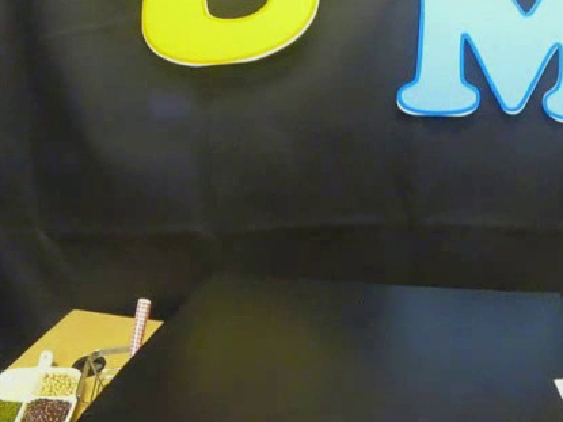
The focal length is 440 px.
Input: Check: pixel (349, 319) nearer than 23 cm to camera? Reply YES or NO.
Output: NO.
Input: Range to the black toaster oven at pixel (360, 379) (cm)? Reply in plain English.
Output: The black toaster oven at pixel (360, 379) has a depth from the camera of 23.8 cm.
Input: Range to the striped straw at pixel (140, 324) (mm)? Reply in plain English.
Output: The range from the camera to the striped straw at pixel (140, 324) is 392 mm.
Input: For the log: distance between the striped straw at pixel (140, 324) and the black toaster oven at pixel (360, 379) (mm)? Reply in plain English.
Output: Between the striped straw at pixel (140, 324) and the black toaster oven at pixel (360, 379), the distance is 240 mm.
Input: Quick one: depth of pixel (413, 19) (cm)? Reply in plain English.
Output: From the viewpoint of this photo, pixel (413, 19) is 51.6 cm away.
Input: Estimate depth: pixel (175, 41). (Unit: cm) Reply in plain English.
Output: The distance between the lens and pixel (175, 41) is 58.2 cm.
